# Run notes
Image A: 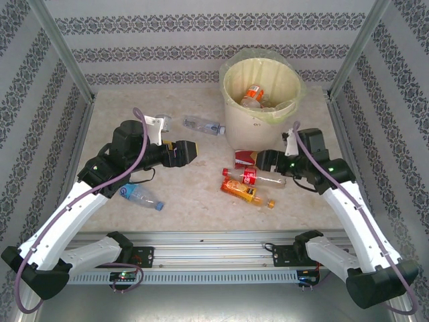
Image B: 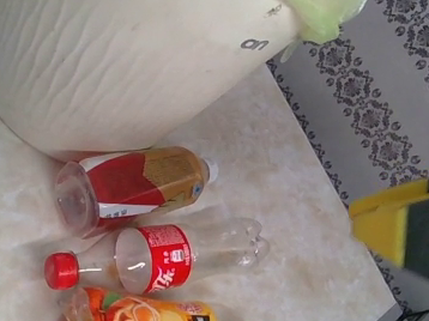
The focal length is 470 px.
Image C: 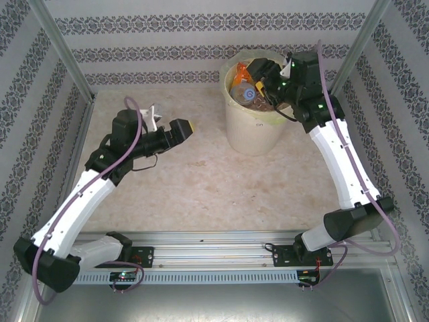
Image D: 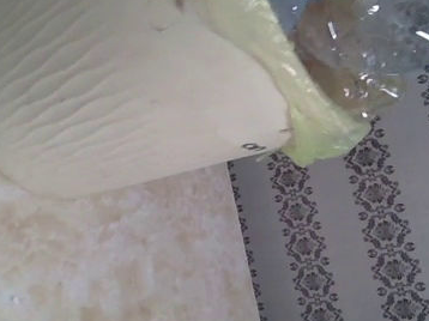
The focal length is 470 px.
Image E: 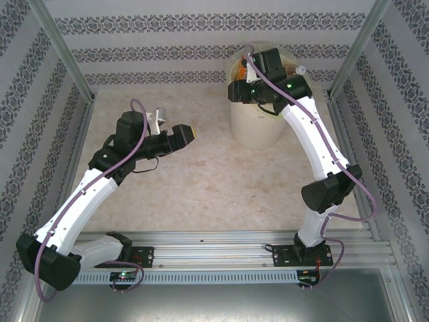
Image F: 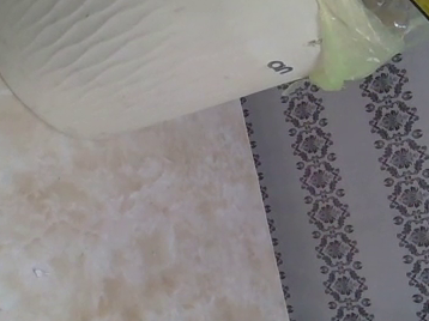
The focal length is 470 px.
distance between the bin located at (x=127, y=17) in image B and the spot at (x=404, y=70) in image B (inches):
21.6
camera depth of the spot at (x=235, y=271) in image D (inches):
28.8
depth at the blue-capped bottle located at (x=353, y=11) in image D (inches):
10.1
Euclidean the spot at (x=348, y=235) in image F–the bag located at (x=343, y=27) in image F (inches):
21.5
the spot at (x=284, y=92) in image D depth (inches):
11.1
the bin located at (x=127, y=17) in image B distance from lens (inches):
12.2
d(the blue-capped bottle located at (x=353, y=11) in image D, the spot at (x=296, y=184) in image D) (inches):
22.9
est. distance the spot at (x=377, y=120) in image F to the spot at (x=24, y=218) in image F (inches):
22.0
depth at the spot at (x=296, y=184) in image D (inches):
32.4
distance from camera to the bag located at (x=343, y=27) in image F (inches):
11.3
